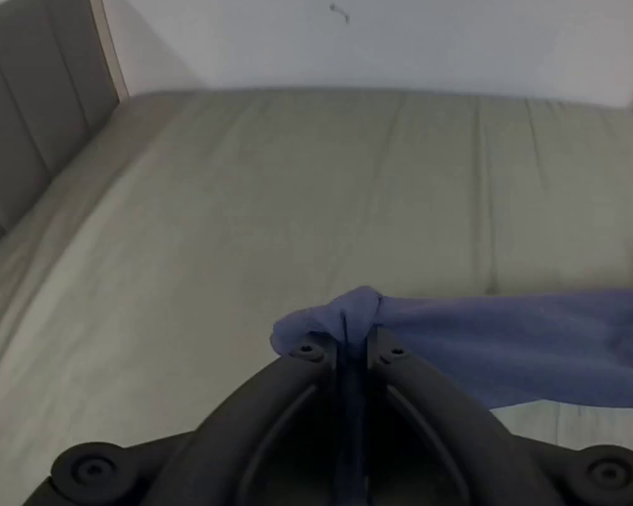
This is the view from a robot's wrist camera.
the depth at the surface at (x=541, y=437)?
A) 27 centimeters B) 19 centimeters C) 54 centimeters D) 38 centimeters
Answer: A)
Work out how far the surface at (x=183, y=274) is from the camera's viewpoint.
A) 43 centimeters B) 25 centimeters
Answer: A)
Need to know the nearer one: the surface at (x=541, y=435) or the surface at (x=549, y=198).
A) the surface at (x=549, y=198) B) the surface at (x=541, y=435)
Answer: B)
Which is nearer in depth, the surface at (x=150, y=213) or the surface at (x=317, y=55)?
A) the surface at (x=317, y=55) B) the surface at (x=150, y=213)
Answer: B)
